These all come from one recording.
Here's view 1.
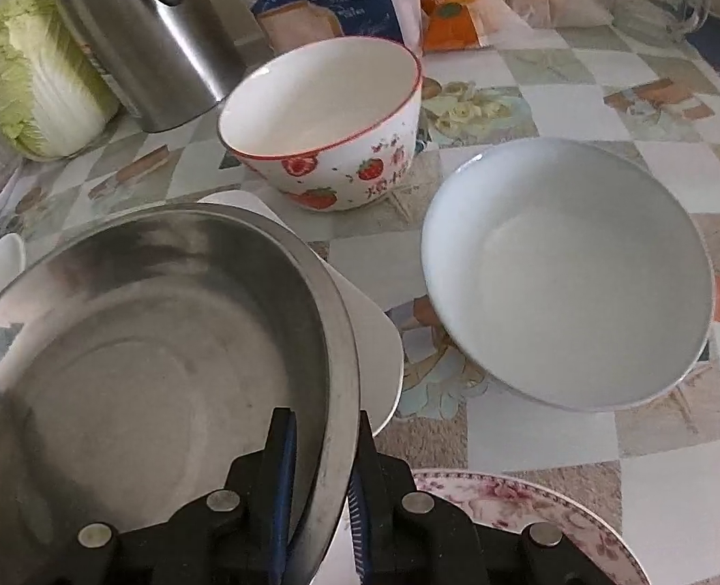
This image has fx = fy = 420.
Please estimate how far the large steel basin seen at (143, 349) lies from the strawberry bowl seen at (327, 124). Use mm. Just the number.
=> 183
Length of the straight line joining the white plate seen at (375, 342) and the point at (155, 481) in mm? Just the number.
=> 103
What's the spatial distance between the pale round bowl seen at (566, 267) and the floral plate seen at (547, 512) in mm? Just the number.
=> 98
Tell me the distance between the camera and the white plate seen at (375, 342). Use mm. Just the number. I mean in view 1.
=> 159
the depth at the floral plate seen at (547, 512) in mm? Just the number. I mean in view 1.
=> 117
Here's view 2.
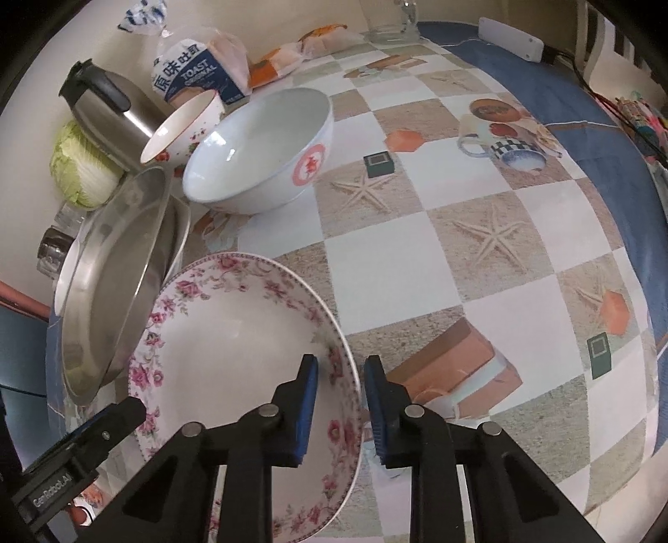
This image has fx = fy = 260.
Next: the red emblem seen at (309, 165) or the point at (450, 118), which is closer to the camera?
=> red emblem seen at (309, 165)
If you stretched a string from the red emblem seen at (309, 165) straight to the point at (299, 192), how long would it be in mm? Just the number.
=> 24
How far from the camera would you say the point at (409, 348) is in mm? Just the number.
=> 125
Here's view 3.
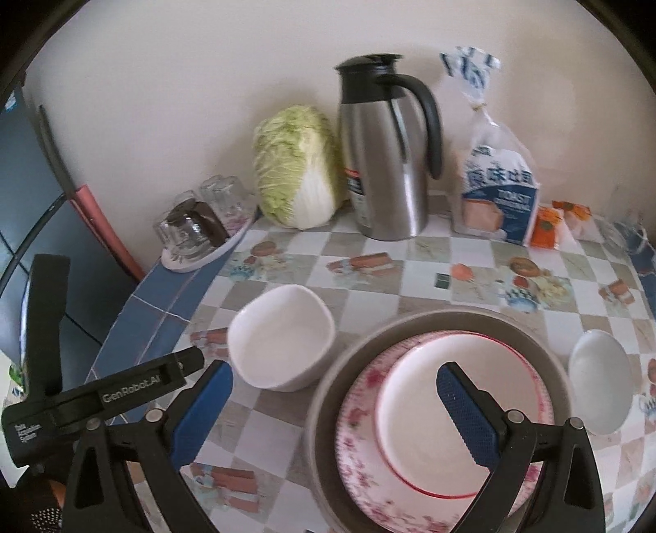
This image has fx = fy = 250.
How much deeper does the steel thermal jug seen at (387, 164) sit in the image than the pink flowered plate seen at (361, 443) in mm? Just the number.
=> 118
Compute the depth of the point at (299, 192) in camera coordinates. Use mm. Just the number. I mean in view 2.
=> 147
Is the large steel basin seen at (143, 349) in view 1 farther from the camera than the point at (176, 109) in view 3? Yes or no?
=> no
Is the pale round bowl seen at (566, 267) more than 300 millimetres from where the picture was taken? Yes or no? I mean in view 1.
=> no
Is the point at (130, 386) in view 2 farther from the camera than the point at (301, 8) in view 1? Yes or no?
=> no
